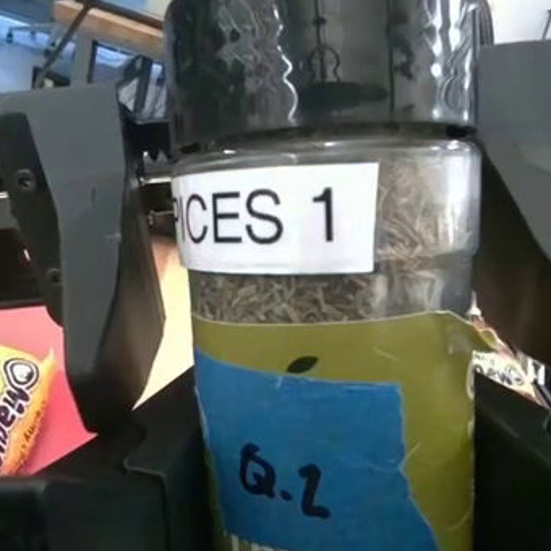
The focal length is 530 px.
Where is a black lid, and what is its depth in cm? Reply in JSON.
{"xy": [297, 55], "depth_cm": 6.1}
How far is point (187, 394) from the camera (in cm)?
8.1
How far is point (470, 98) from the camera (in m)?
0.07
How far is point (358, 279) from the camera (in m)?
0.06
